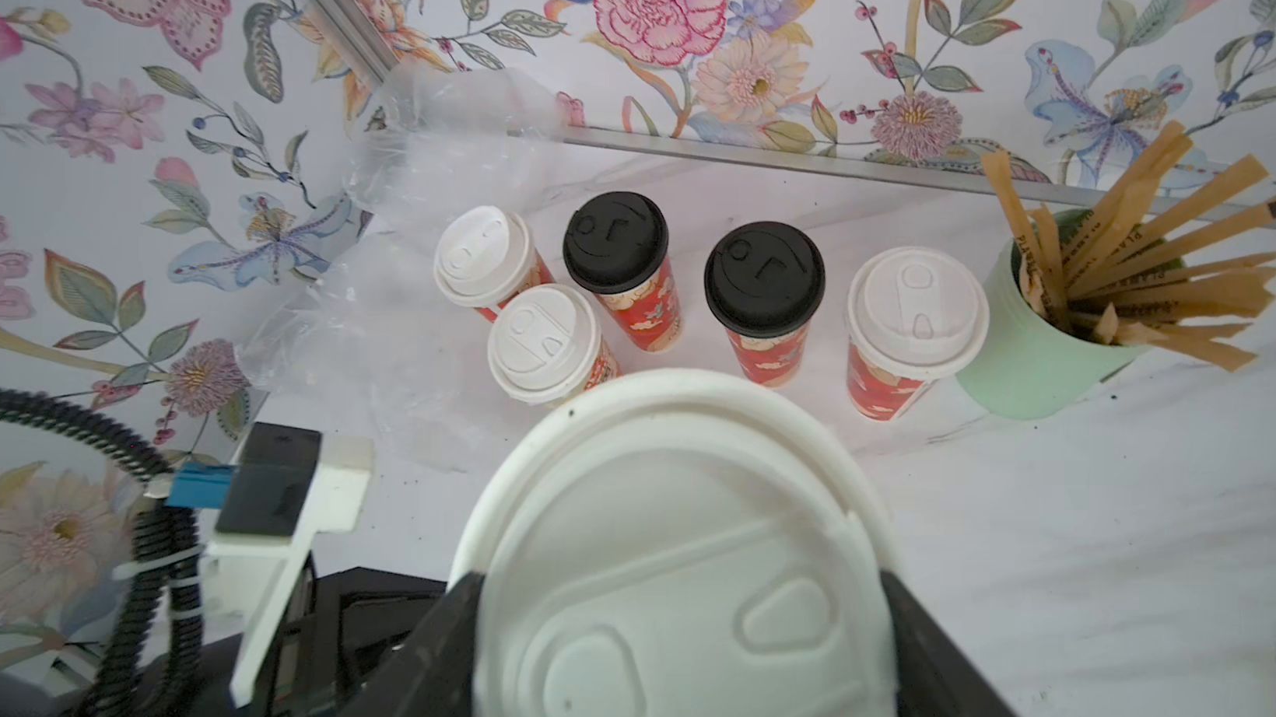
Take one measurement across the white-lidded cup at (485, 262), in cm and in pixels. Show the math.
True size ≈ 8.7 cm
Opposite edges: (443, 292), (530, 231)
Apparent size = √((530 − 443)² + (292 − 231)²) = 106 px
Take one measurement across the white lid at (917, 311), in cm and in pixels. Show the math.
True size ≈ 8.5 cm
Opposite edges: (897, 374), (938, 251)
Apparent size = √((938 − 897)² + (374 − 251)²) = 130 px
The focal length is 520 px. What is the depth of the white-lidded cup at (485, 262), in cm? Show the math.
Depth = focal length × true size / apparent size = 520 × 8.7 / 106 = 42.7 cm
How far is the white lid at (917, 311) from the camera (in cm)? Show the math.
Depth = focal length × true size / apparent size = 520 × 8.5 / 130 = 34.0 cm
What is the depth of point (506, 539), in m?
0.09
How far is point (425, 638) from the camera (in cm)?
7.8
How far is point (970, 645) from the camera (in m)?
0.41
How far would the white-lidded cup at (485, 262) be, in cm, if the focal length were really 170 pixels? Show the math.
Depth = focal length × true size / apparent size = 170 × 8.7 / 106 = 14.0 cm
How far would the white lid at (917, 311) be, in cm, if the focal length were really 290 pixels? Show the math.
Depth = focal length × true size / apparent size = 290 × 8.5 / 130 = 19.0 cm
